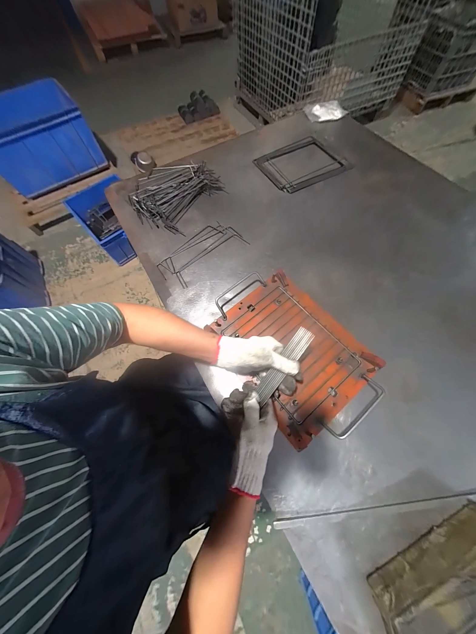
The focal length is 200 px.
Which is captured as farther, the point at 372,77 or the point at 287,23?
the point at 372,77

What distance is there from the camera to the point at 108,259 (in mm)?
1443

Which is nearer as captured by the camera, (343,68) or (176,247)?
(176,247)

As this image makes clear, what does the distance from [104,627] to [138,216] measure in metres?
0.76

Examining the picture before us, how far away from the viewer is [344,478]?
1.198ft

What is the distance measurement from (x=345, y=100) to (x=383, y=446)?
7.853 feet

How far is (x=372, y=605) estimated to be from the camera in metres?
0.30

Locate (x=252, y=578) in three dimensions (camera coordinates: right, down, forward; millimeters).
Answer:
(57, 1031, 806)

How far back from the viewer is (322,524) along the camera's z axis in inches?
13.33

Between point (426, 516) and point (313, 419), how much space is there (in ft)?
0.71

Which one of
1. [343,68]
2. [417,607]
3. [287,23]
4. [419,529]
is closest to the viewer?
[417,607]

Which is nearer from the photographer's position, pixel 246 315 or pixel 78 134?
pixel 246 315

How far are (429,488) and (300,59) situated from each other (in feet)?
6.94

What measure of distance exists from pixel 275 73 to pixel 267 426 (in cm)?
231.0

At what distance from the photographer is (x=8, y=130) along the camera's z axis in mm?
1316

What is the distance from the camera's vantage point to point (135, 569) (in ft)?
0.69

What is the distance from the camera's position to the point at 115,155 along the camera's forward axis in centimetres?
194.1

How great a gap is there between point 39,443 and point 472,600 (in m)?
0.61

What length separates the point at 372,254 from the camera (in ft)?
1.70

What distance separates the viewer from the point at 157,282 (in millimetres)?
552

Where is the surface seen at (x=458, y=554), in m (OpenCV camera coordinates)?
(0.302, 0.325, 0.280)

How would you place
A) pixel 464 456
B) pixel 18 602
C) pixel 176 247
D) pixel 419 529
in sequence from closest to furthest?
pixel 18 602, pixel 419 529, pixel 464 456, pixel 176 247

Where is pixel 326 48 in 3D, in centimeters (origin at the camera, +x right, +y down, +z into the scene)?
(53.8, -164.1, 125.2)
